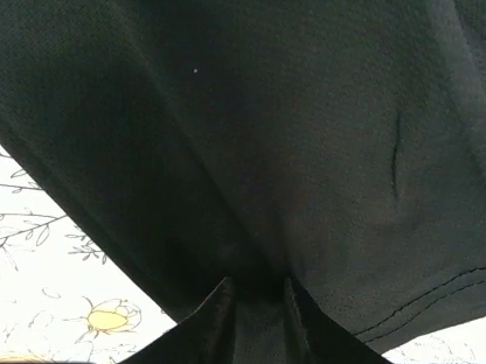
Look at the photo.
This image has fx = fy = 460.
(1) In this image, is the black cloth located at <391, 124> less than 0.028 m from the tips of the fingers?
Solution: no
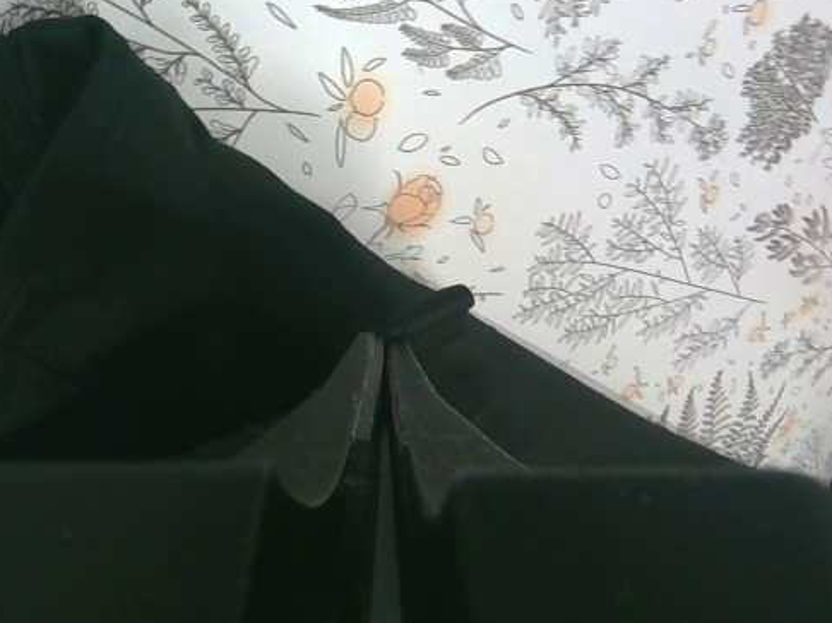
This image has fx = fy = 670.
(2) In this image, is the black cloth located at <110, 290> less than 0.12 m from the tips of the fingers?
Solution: yes
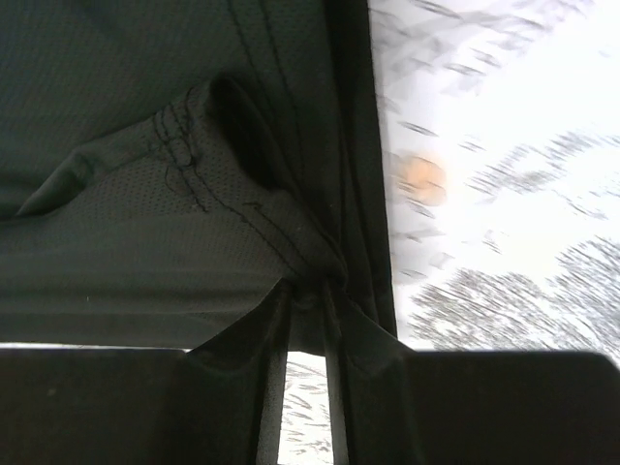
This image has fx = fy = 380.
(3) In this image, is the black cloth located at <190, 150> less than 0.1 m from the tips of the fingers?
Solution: yes
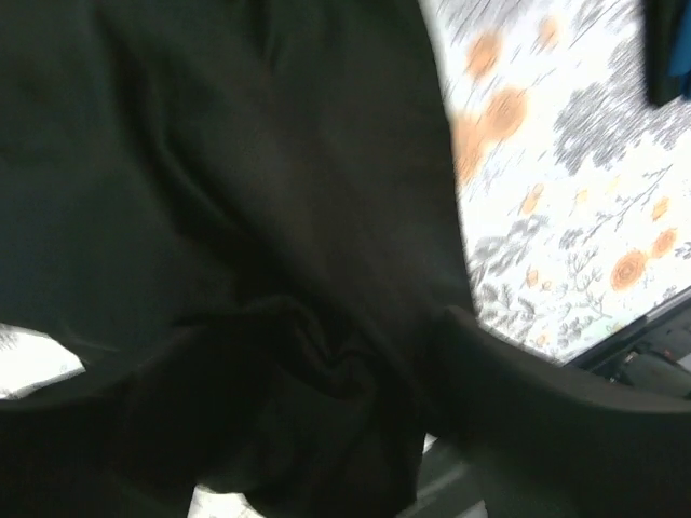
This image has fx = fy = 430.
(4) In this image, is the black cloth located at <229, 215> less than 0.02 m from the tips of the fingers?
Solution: no
